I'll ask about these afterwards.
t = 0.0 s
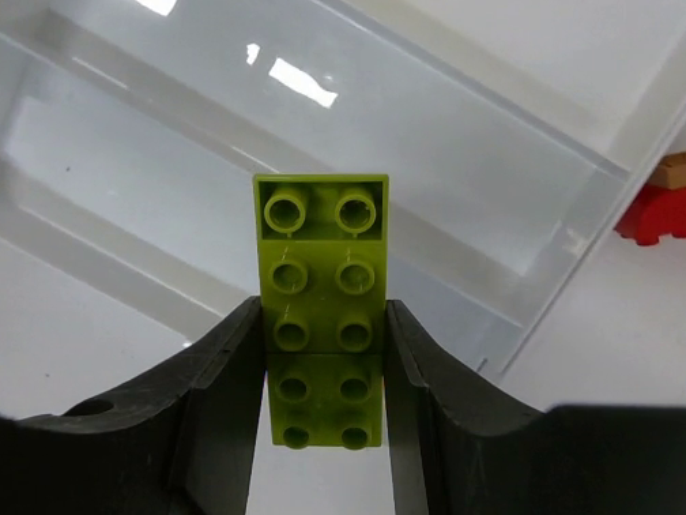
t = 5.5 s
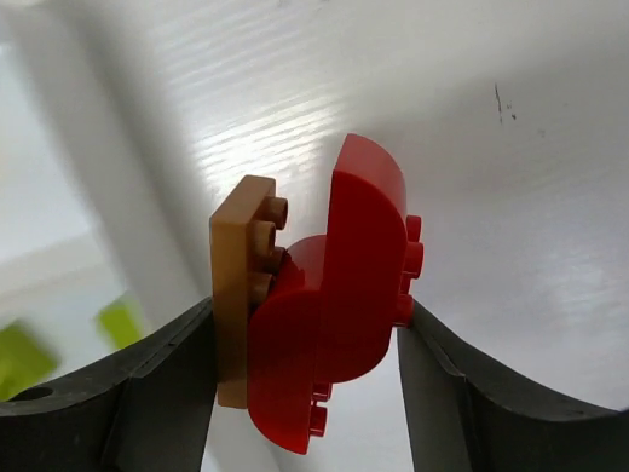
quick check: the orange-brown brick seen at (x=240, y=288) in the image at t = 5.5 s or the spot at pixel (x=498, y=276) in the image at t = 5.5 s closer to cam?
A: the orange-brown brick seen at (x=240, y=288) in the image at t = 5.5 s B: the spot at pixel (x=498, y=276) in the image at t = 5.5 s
A: the orange-brown brick seen at (x=240, y=288) in the image at t = 5.5 s
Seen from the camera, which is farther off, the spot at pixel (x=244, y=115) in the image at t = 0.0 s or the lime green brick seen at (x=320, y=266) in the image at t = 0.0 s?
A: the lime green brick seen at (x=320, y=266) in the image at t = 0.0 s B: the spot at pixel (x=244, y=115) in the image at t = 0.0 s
B: the spot at pixel (x=244, y=115) in the image at t = 0.0 s
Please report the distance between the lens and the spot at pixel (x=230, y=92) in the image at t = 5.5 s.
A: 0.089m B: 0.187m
B: 0.187m
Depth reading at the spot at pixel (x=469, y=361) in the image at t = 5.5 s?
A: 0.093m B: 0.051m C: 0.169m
A: 0.093m
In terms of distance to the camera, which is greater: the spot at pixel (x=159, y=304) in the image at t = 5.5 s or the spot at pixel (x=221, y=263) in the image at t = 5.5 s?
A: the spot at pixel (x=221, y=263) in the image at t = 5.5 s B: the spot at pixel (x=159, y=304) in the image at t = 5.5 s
B: the spot at pixel (x=159, y=304) in the image at t = 5.5 s
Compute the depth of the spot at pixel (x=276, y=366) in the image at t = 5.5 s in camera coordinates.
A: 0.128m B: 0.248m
A: 0.128m
